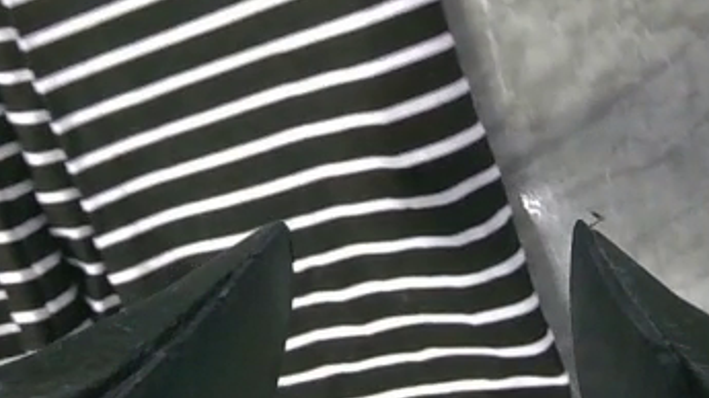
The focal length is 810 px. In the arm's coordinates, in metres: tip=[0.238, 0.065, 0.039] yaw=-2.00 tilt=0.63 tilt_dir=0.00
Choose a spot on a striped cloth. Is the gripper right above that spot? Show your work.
Striped cloth: pixel (114, 17)
Going straight down, the gripper lands at: (461, 205)
Error right in the image: about -0.082 m
Error up in the image: about 0.036 m
Image right, in the arm's axes = (cos(yaw), sin(yaw)) = (cos(-2.00), sin(-2.00)) = (-0.416, -0.909)
Image up, in the arm's axes = (-sin(yaw), cos(yaw)) = (0.909, -0.416)
Move = error right * image right + error up * image up = -0.082 * (-0.416, -0.909) + 0.036 * (0.909, -0.416) = (0.067, 0.060) m
Target = tip + move = (0.238, 0.065) + (0.067, 0.060) = (0.305, 0.125) m
Length of the move = sqrt(0.067^2 + 0.060^2) = 0.090 m
Lined up (within 0.02 m)? 0.090 >= 0.02, so no
